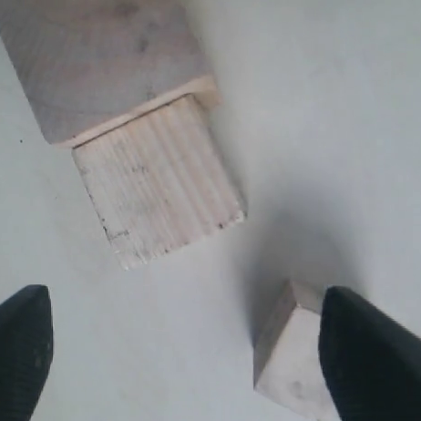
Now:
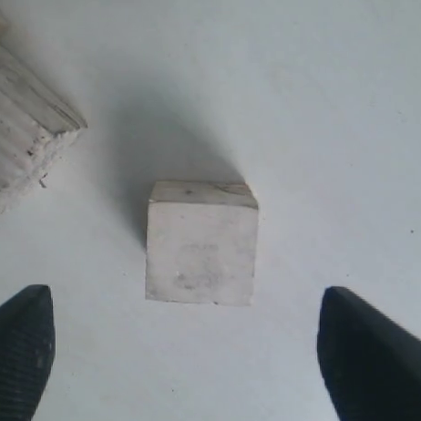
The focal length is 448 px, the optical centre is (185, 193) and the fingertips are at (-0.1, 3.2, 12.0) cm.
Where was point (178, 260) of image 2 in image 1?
[300, 368]
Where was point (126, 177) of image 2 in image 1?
[261, 265]
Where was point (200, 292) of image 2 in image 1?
[308, 406]
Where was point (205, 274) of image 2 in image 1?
[319, 391]
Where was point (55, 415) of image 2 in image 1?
out of view
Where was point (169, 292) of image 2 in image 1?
[280, 395]
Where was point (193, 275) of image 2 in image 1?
[308, 387]
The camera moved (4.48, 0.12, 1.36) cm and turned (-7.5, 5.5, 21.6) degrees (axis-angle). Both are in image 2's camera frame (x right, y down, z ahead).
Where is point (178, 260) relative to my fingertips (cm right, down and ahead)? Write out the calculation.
Match in image 1: (300, 368)
Lens distortion: small
Without the rotation = (300, 368) rotated by (7.5, -5.5, -21.6) degrees = (295, 258)
Parallax in x = 295 - 178 = 117 px
Pixels from centre = 295 - 185 = 110 px
Depth = (focal length × move right - pixels from centre × move ahead) / parallax = (448 × 4.48 - 110 × 1.36) / 117 = (2007.04 - 149.6) / 117 = 1857.44 / 117 = 15.9 cm
Right of the camera = (x - centre x) × depth / focal length = (178 - 185) × 15.9 / 448 = -0.2 cm
Down from the camera = (y - centre y) × depth / focal length = (260 - 193) × 15.9 / 448 = 2.4 cm
Offset = (right, down, depth) - fingertips = (-0.2, 2.4, 15.9) - (-0.1, 3.2, 12.0) = (-0.1, -0.8, 3.9) cm
If I closed now, would that point be between the fingertips? no
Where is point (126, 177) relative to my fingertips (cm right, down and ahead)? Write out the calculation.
Match in image 1: (261, 265)
Lens distortion: small
Without the rotation = (261, 265) rotated by (7.5, -5.5, -21.6) degrees = (228, 182)
Parallax in x = 228 - 126 = 102 px
Pixels from centre = 228 - 185 = 43 px
Depth = (focal length × move right - pixels from centre × move ahead) / parallax = (448 × 4.48 - 43 × 1.36) / 102 = (2007.04 - 58.48) / 102 = 1948.56 / 102 = 19.1 cm
Right of the camera = (x - centre x) × depth / focal length = (126 - 185) × 19.1 / 448 = -2.5 cm
Down from the camera = (y - centre y) × depth / focal length = (177 - 193) × 19.1 / 448 = -0.7 cm
Offset = (right, down, depth) - fingertips = (-2.5, -0.7, 19.1) - (-0.1, 3.2, 12.0) = (-2.4, -3.9, 7.1) cm
If I closed now, would that point be between the fingertips? no
